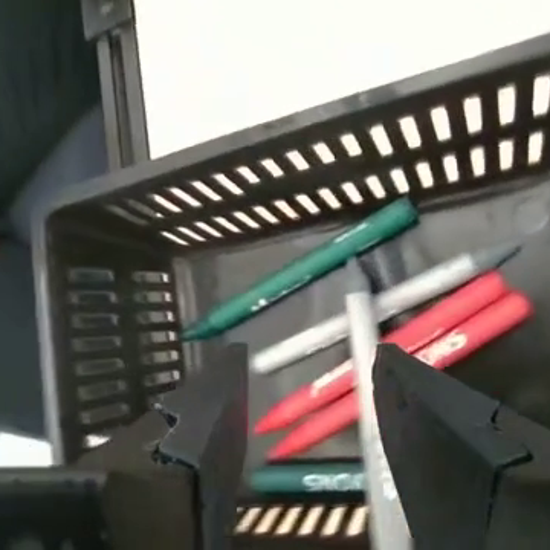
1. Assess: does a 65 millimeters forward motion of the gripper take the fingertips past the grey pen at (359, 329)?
yep
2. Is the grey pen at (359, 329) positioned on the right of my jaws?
yep
